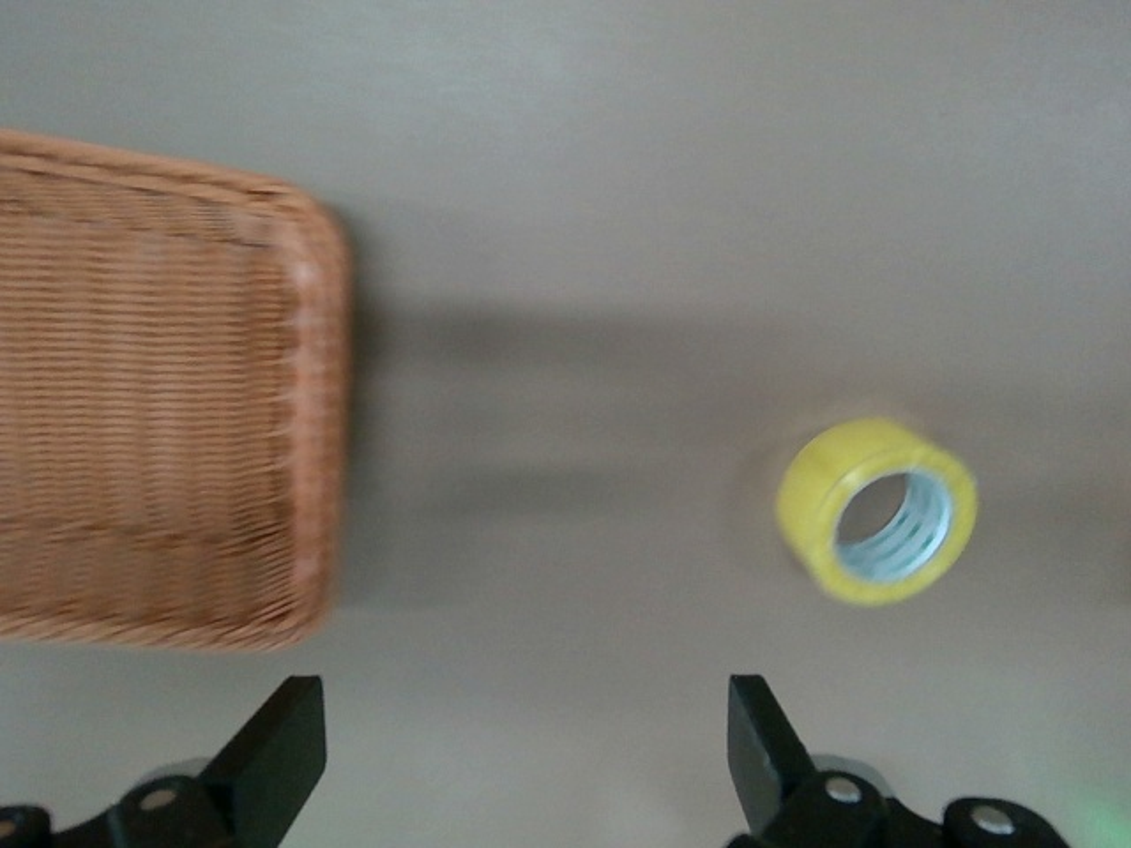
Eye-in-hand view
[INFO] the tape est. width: 108 millimetres
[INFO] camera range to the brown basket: 352 millimetres
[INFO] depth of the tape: 437 millimetres
